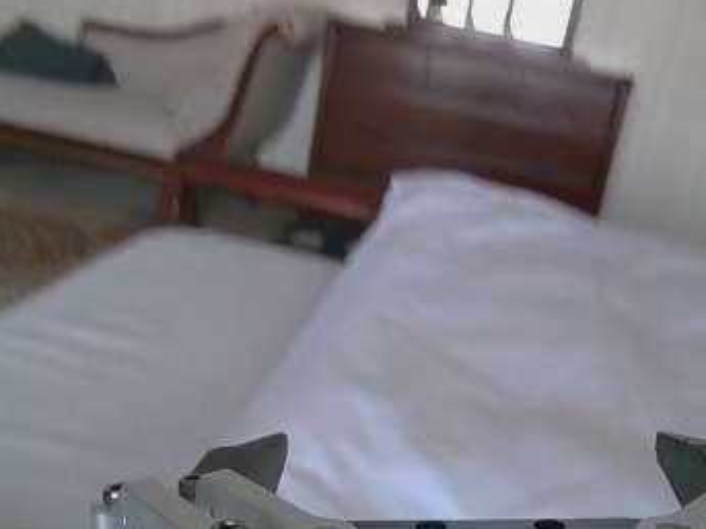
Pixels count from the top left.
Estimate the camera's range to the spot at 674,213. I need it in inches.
133.6 in.
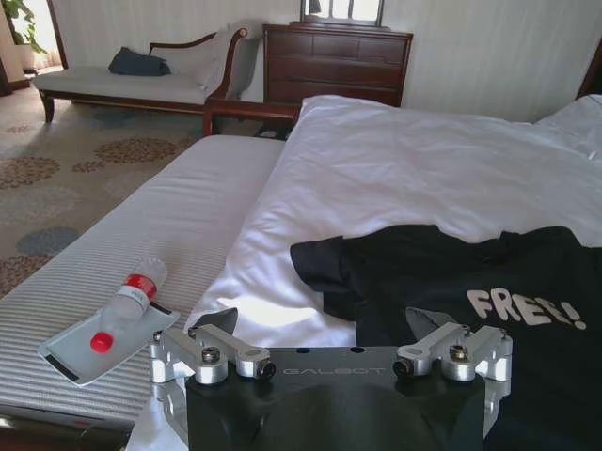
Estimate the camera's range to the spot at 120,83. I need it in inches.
118.7 in.
